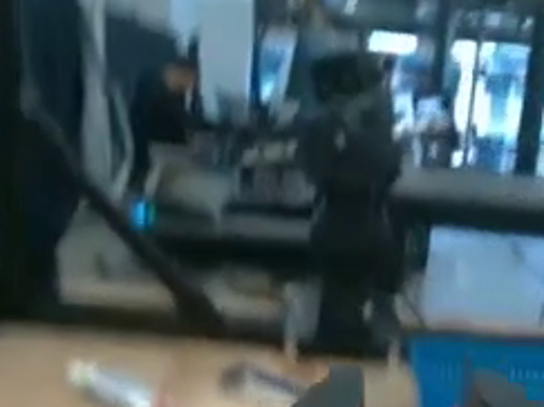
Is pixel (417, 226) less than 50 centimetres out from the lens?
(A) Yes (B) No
B
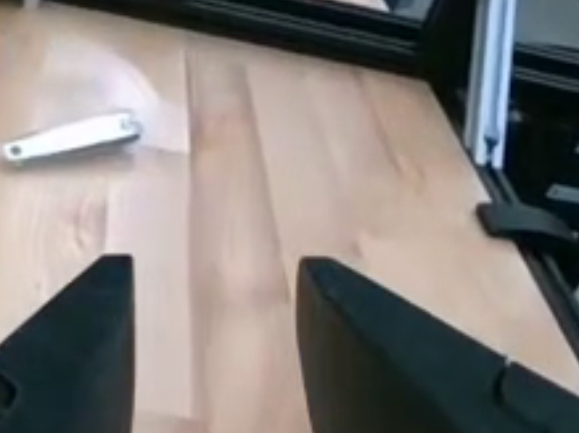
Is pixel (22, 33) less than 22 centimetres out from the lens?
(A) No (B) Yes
A
